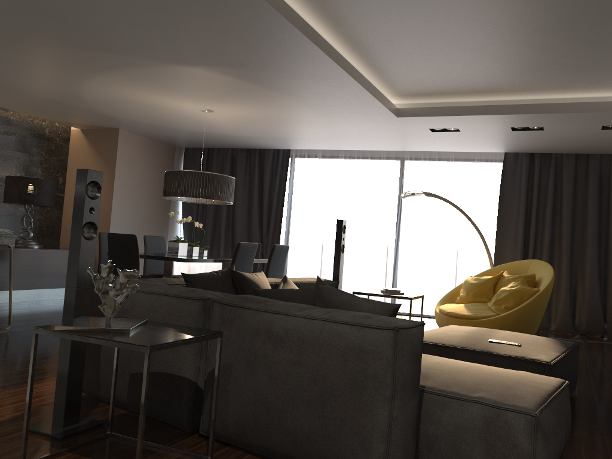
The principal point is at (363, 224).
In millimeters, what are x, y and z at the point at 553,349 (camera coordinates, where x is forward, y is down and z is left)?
(3519, 837, -1266)

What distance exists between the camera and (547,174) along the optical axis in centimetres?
749

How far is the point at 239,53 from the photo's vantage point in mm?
4300

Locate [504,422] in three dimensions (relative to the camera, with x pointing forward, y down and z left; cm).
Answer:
(210, 79, -56)

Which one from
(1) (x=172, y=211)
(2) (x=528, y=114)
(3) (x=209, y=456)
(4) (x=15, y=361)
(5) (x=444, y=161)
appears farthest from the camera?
(1) (x=172, y=211)

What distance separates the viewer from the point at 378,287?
27.4ft

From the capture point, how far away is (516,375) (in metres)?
2.58

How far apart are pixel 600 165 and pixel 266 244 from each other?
5.23m

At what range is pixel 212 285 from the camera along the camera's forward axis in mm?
3538

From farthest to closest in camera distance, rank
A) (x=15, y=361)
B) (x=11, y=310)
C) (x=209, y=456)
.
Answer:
1. (x=11, y=310)
2. (x=15, y=361)
3. (x=209, y=456)

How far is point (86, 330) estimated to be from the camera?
2114mm

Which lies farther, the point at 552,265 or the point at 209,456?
the point at 552,265

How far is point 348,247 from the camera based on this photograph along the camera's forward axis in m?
8.53

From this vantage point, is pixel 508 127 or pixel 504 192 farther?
pixel 504 192

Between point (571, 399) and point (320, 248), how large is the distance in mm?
5394

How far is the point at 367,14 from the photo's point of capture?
12.6ft

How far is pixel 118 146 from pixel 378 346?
6923 millimetres

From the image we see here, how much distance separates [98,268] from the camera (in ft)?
19.7

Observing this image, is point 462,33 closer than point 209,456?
No

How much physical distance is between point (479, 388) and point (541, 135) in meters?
4.71

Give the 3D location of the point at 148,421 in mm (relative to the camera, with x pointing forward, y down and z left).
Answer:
(2737, 1027, 1122)

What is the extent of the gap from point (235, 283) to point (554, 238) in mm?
5203

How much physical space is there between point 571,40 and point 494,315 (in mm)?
2712
